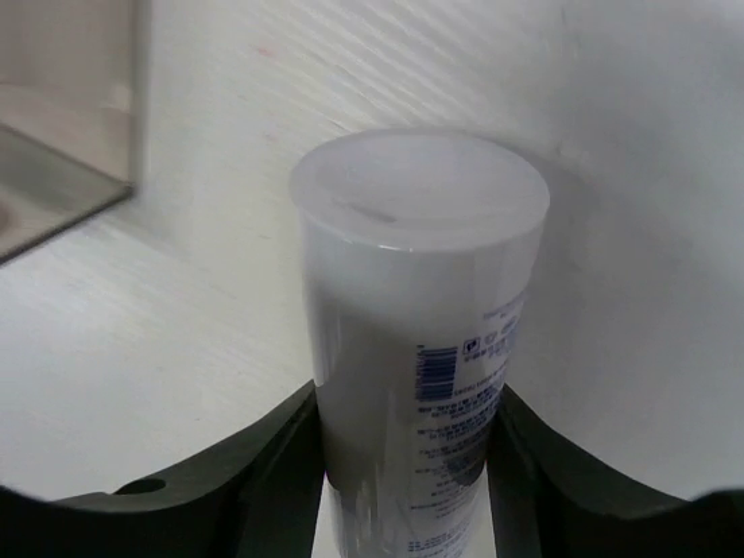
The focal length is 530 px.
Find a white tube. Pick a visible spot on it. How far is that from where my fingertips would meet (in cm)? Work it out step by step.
Where the fingertips would meet: pixel (409, 390), depth ~ 14.9 cm
White tube: pixel (421, 221), depth ~ 9.3 cm
Ahead = object depth - fingertip depth = 9.3 - 14.9 = -5.6 cm
Right of the fingertips ~ 0.4 cm
Down from the fingertips ~ -3.6 cm
Distance = sqrt(ahead**2 + right**2 + down**2) = sqrt((-5.6)**2 + 0.4**2 + (-3.6)**2) = 6.7 cm
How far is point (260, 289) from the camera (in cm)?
17.4
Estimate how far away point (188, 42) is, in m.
0.135
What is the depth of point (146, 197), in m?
0.165
